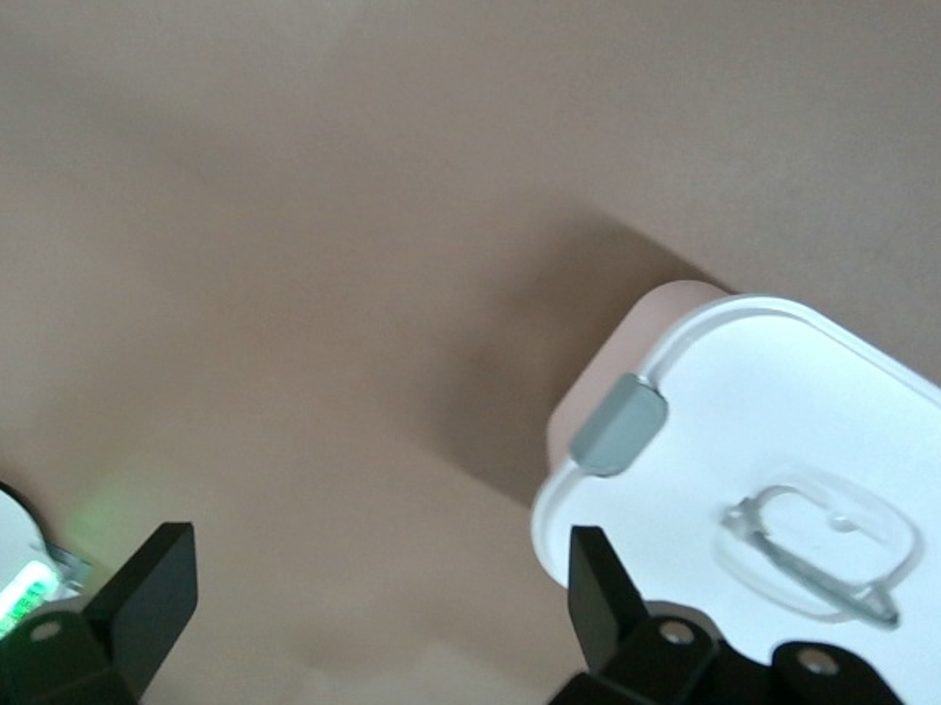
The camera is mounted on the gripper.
Width-wise, the grey plastic clip at pixel (630,417) comes in at 3.5 cm.
In the real world, the longest dimension of the grey plastic clip at pixel (630,417) is about 6.5 cm.
